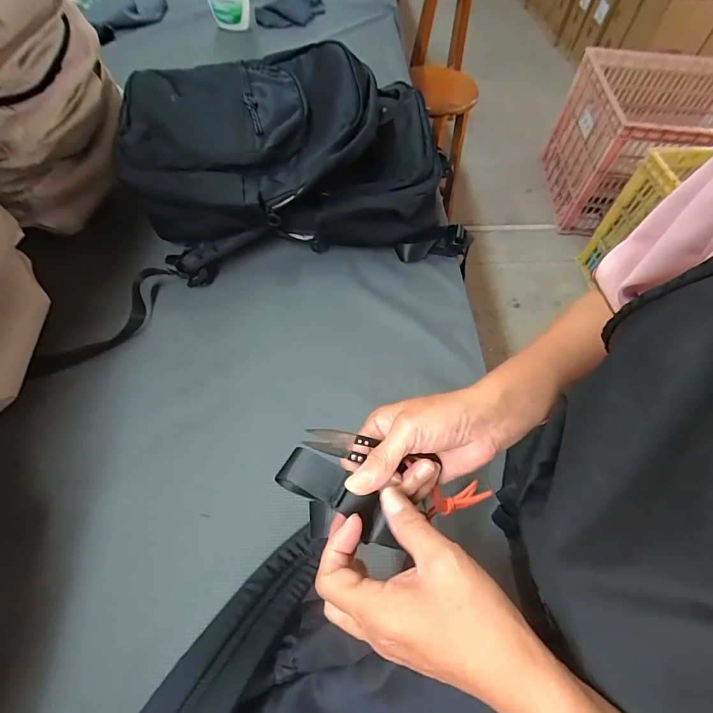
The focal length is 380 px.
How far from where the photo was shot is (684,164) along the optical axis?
1.298 meters

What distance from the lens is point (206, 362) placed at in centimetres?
47.9

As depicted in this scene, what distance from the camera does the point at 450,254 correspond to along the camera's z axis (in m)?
0.588

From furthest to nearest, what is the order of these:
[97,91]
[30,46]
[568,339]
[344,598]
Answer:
1. [97,91]
2. [30,46]
3. [568,339]
4. [344,598]

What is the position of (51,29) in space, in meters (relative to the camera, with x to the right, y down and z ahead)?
(-0.375, -0.402, 0.470)

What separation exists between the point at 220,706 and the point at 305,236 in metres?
0.504

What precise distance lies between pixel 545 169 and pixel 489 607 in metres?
2.268

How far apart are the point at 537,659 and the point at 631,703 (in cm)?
4.9

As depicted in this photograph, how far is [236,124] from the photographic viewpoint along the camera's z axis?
54.5 cm

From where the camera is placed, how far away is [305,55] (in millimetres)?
618

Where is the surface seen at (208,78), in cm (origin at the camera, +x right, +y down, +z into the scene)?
(-23.3, -43.9, 60.3)

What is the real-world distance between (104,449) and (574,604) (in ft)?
1.449

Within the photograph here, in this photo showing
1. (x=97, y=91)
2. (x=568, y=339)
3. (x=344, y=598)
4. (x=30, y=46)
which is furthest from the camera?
(x=97, y=91)

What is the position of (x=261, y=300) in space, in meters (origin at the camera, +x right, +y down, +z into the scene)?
(-0.130, -0.077, 0.520)

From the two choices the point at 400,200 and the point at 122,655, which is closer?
the point at 122,655

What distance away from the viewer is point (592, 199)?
5.493ft

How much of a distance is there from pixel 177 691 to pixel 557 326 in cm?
36.8

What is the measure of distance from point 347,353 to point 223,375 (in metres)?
0.158

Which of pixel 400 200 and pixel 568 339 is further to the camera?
pixel 400 200

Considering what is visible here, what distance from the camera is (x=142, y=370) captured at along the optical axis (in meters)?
0.465

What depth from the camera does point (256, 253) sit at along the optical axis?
1.809 feet

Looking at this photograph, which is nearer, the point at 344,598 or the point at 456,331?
the point at 344,598

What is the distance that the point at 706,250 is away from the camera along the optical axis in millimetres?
210
